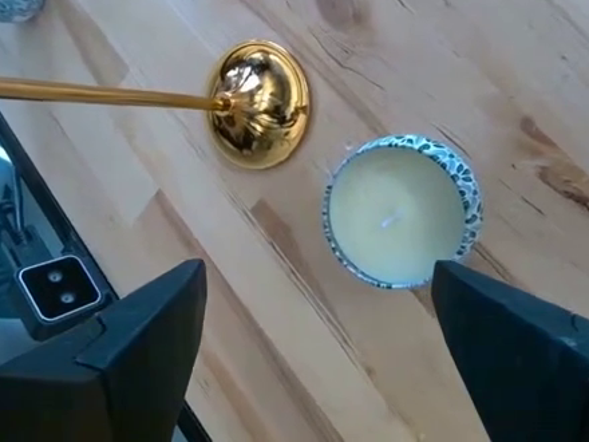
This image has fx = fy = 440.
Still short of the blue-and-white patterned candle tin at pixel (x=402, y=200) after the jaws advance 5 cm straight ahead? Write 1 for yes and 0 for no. 1
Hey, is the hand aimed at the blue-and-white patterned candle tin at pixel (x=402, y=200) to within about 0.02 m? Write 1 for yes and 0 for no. 0
